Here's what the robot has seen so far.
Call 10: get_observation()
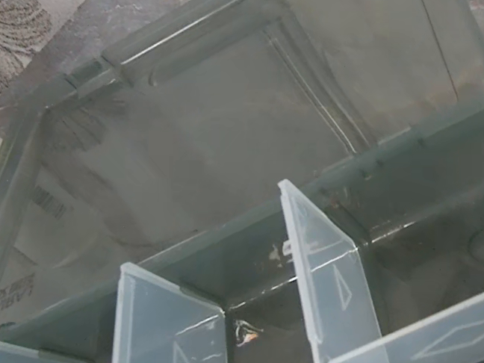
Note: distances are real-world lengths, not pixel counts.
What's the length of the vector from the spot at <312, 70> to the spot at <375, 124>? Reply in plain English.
Close to 6.1 centimetres.
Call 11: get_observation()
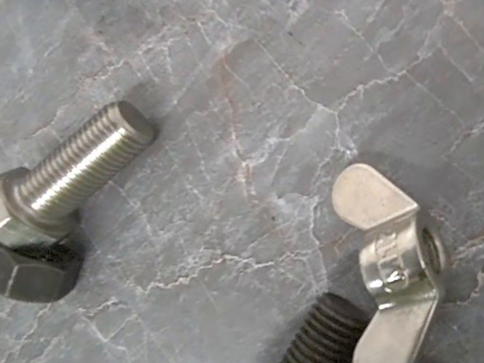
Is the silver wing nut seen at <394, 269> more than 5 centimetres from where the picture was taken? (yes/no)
yes
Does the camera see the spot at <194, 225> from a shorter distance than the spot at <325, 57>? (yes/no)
no
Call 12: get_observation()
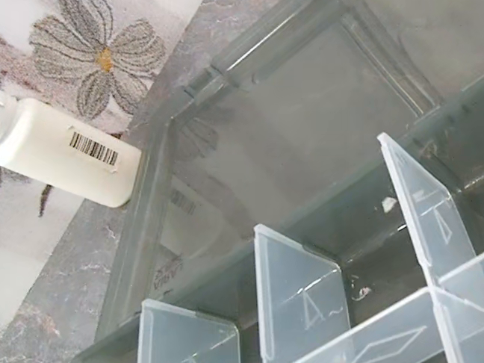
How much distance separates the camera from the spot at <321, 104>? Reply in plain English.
The depth is 31.7 centimetres.
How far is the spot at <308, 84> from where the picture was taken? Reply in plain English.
About 33.7 centimetres from the camera.
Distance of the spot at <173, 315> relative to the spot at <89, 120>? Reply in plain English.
Best guess: 33.6 centimetres.
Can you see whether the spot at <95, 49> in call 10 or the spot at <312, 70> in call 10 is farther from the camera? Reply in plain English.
The spot at <95, 49> in call 10 is the more distant one.
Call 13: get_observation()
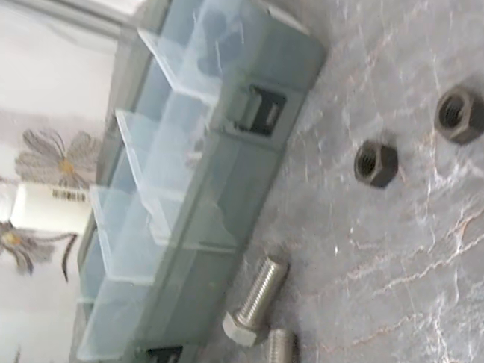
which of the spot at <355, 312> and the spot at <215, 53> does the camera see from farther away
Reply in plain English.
I think the spot at <215, 53>.
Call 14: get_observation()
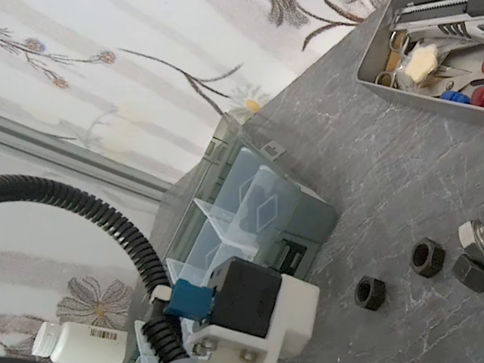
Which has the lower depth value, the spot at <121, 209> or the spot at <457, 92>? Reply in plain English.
That's the spot at <457, 92>.
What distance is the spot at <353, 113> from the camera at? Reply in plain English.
Looks like 47.7 centimetres.
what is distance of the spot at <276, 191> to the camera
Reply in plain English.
The camera is 47.3 centimetres from the spot at <276, 191>.
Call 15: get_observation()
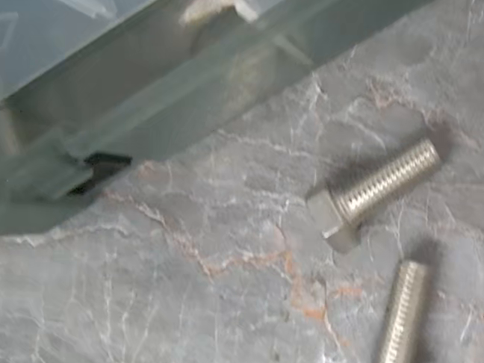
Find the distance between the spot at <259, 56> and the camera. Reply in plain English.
Roughly 17.8 centimetres from the viewpoint.
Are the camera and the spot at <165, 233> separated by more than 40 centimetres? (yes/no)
no
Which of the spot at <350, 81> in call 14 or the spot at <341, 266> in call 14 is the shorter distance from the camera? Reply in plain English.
Should be the spot at <341, 266> in call 14.
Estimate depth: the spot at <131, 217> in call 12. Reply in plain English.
The depth is 43.8 centimetres.
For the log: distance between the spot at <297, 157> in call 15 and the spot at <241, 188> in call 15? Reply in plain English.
The distance is about 2.8 centimetres.
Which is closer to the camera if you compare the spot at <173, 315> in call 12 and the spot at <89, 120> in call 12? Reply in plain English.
The spot at <173, 315> in call 12.
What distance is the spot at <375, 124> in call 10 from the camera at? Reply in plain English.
Its depth is about 23.8 centimetres.
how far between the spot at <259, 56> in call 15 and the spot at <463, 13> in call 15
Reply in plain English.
My estimate is 7.8 centimetres.
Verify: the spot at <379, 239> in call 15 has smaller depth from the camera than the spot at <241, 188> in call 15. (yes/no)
yes
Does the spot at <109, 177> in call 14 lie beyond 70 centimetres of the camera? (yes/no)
yes
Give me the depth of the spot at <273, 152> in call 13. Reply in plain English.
Around 33.9 centimetres.
